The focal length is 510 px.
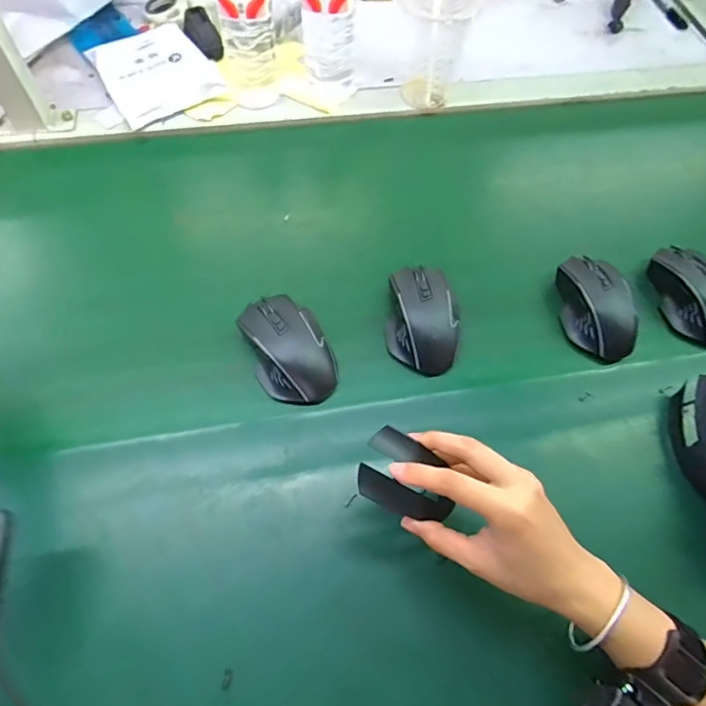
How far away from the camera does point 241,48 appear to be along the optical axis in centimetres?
60.4

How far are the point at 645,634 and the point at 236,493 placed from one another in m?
0.313

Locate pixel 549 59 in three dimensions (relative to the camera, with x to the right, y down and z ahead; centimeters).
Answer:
(35.9, -53.8, 93.4)

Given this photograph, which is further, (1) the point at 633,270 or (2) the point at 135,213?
(2) the point at 135,213

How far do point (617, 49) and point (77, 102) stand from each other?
0.824 metres

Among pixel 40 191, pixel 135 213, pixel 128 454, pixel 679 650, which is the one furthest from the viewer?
pixel 135 213

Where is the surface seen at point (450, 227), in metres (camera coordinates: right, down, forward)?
(0.157, -0.202, 0.822)

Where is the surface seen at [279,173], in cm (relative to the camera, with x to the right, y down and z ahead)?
(-11.7, -28.6, 81.4)

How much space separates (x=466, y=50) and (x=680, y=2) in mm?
365

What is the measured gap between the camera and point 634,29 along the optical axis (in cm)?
81.0

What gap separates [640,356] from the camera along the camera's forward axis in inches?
20.81

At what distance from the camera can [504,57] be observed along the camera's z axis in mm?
994

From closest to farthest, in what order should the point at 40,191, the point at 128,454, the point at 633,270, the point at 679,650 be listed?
the point at 679,650 → the point at 128,454 → the point at 633,270 → the point at 40,191

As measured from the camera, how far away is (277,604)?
40.1 centimetres

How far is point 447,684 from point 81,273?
2.402 feet

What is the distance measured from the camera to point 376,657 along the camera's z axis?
391mm

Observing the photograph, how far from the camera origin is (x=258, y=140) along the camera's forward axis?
0.774m

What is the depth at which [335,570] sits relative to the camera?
41.5 centimetres

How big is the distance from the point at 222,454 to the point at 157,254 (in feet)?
1.656

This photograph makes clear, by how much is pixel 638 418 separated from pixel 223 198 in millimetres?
664

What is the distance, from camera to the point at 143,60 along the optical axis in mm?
661

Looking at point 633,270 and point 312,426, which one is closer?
point 312,426

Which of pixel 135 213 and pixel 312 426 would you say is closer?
pixel 312 426
